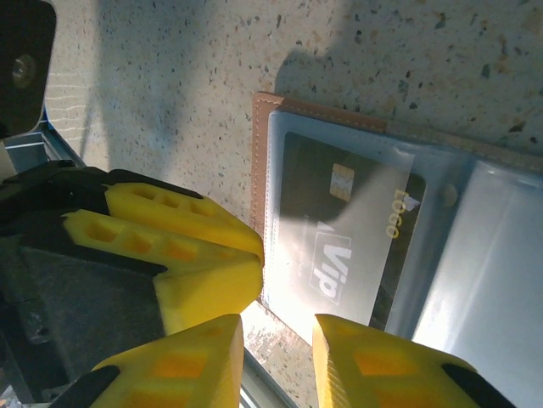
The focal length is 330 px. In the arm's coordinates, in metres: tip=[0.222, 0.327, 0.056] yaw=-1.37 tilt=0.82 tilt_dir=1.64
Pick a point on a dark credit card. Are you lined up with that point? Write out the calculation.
Dark credit card: at (349, 210)
Where the gripper would land if lowered straight down: (351, 282)
Error right in the image ≈ -0.002 m
Error up in the image ≈ 0.026 m
Image right, in the arm's axes = (cos(yaw), sin(yaw)) = (cos(-1.37), sin(-1.37)) = (0.199, -0.980)
Image up, in the arm's axes = (-sin(yaw), cos(yaw)) = (0.980, 0.199)
Move = error right × image right + error up × image up = -0.002 × (0.199, -0.980) + 0.026 × (0.980, 0.199) = (0.025, 0.007) m
Target = tip + move = (0.222, 0.327) + (0.025, 0.007) = (0.247, 0.334) m
Distance to move = √(0.025² + 0.007²) = 0.026 m
Lined up (within 0.02 m)? 0.026 ≥ 0.02, so no
